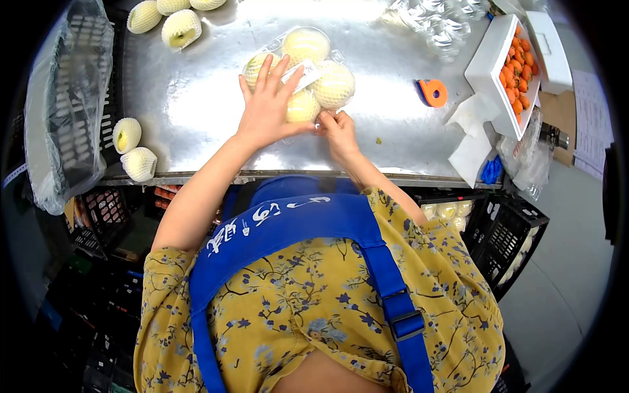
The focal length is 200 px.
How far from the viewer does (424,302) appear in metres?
0.148

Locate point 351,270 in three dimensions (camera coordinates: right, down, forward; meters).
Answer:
(0.037, 0.071, 0.177)

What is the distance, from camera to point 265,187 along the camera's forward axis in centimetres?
34.6

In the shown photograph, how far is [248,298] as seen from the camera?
161 mm

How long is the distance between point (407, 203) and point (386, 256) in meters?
0.186

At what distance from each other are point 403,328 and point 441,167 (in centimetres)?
53.1

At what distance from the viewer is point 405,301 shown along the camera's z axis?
13.7 cm

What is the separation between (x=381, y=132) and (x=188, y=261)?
18.49 inches

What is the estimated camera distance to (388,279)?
0.510 ft

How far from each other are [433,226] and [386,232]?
0.125 m

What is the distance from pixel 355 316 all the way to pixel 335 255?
6.2 cm

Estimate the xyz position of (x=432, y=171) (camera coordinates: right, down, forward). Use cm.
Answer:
(35.0, -6.7, 50.7)

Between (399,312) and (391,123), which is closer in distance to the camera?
(399,312)

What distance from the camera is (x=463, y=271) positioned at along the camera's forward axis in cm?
18.8

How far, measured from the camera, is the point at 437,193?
615 mm

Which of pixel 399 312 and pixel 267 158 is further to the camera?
pixel 267 158

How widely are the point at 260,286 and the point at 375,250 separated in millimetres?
114

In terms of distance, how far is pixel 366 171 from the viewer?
1.172 ft

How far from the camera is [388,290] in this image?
149 millimetres

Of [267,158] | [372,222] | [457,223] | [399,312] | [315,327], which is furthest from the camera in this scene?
[267,158]

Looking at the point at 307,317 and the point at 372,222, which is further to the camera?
the point at 372,222

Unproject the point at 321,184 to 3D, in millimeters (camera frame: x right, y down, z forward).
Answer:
(18, -19, 354)

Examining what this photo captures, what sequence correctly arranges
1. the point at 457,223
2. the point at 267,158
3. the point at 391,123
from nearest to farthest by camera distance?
1. the point at 391,123
2. the point at 457,223
3. the point at 267,158
